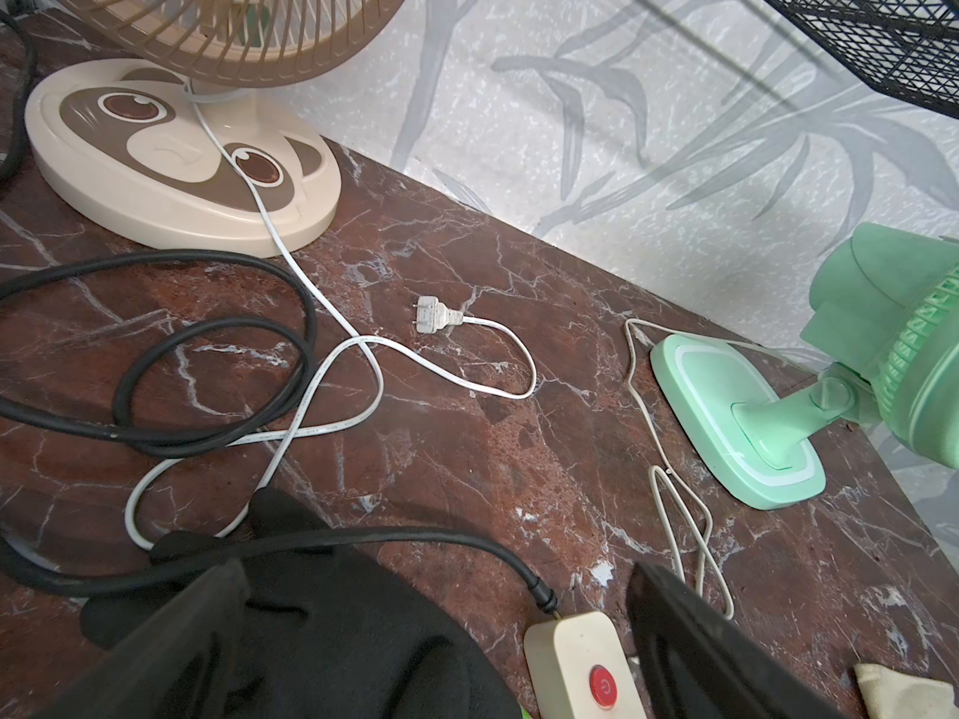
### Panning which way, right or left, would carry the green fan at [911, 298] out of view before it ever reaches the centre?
left

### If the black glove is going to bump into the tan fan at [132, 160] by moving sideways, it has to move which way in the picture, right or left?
left

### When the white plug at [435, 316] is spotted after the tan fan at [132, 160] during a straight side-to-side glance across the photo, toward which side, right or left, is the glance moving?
right

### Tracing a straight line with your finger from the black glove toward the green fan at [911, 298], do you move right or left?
right

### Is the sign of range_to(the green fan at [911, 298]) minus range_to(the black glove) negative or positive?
positive

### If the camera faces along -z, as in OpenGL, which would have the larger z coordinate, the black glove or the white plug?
the black glove

